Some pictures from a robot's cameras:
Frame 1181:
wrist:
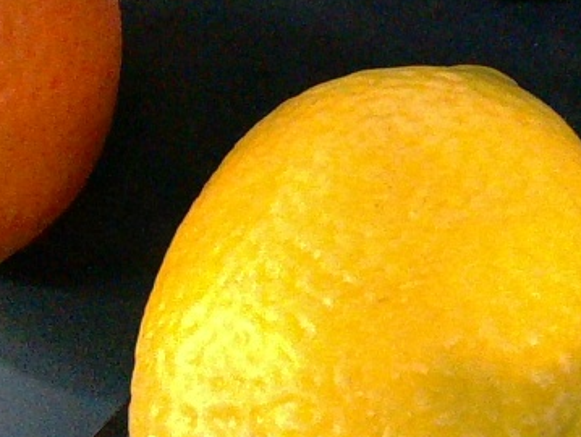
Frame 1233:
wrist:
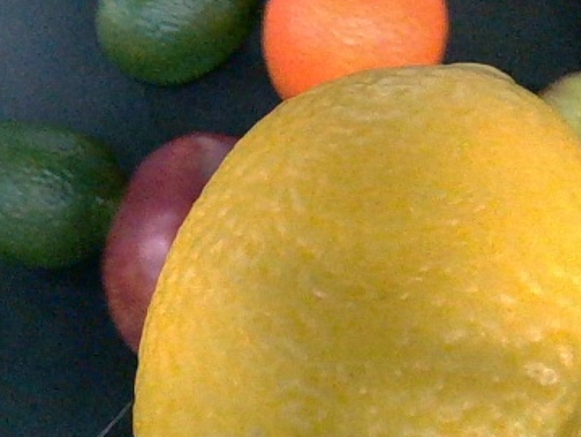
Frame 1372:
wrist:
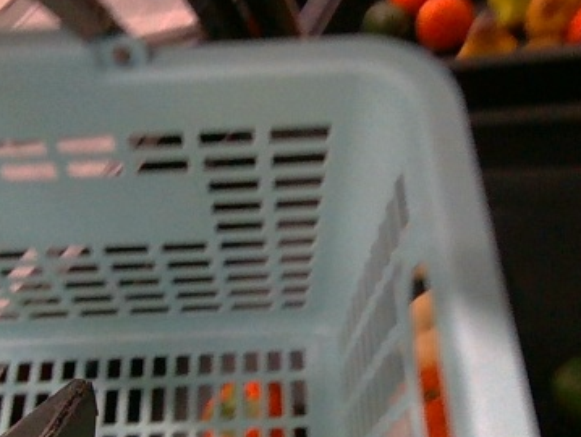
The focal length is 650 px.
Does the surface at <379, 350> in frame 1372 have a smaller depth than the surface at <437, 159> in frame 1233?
No

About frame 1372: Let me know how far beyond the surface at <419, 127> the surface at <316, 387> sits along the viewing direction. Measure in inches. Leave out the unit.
5.6

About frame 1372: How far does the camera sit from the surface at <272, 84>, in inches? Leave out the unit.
10.1

